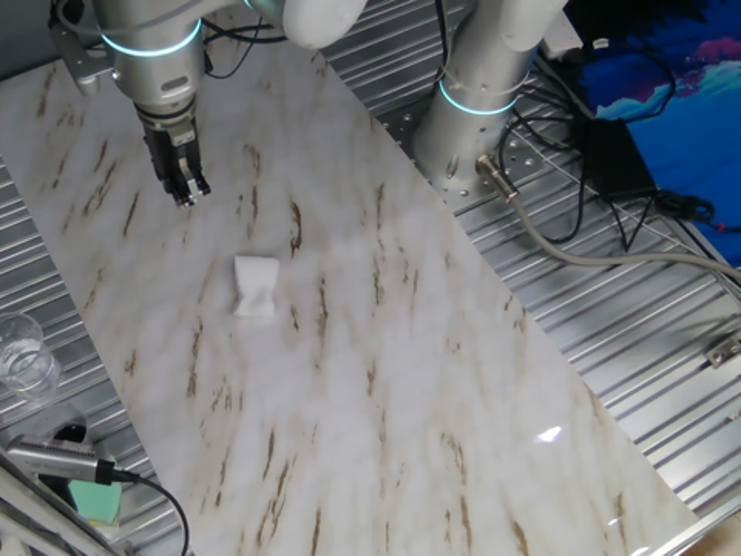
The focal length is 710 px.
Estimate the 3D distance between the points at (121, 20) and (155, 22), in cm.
3.1
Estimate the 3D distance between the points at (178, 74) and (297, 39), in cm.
13.8
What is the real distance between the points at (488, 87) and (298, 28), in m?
0.489
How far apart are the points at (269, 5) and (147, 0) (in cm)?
10.8
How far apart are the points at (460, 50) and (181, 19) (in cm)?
49.5
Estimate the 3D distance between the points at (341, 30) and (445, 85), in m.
0.463
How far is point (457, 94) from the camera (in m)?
1.070
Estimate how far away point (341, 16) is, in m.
0.647
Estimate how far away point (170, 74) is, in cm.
71.3
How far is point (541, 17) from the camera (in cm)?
92.3
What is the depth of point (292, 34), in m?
0.647
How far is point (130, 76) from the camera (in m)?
0.714
